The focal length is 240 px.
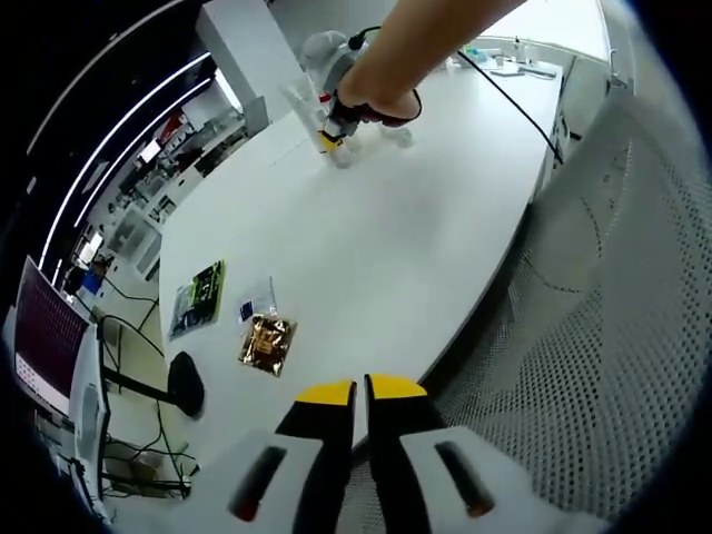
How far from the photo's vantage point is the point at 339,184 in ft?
1.212

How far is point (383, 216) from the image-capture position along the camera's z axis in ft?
0.955

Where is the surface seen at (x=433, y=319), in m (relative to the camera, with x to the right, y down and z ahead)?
(0.065, 0.046, 0.196)

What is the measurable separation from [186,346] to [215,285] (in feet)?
0.382

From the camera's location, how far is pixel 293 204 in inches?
15.22

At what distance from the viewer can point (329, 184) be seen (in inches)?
14.98

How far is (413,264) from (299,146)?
0.514 m

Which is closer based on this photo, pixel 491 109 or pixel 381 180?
pixel 381 180

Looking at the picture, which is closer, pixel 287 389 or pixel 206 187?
pixel 287 389

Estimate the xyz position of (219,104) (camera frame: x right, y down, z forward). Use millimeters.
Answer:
(-3207, -3750, 3673)

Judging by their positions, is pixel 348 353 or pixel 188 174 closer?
pixel 348 353

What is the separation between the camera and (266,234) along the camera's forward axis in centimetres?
36.2

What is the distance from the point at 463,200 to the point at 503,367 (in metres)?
0.198

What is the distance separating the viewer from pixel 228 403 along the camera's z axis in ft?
0.689

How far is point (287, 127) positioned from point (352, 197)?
703 mm

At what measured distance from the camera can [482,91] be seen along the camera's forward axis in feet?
1.561

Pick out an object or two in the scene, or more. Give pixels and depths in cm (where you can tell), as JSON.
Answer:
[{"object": "green packet", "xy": [198, 297], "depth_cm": 33.4}, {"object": "perforated grey panel", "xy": [623, 334]}, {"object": "gold packet", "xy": [267, 343], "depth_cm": 23.9}, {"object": "small clear sachet", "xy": [256, 300]}]

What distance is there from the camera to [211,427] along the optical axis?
0.196 meters
